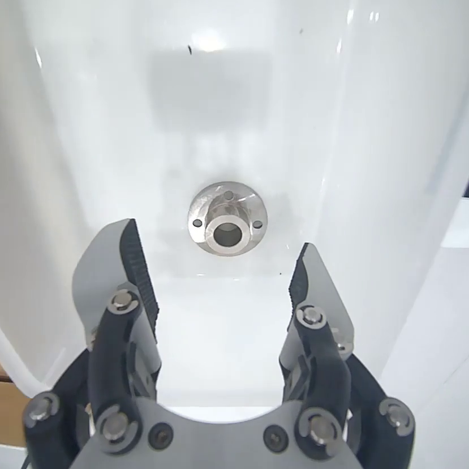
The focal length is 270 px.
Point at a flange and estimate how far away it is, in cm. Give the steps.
Position in the image: (227, 219)
Edges: (187, 219), (267, 219)
Apparent size = 267 - 187 = 80 px
Real size ≈ 5.5 cm
Depth = focal length · real size / apparent size = 270 · 5.5 / 80 = 18.6 cm
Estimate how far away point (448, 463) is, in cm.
201.8
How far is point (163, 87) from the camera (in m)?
0.153
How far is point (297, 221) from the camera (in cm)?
19.7
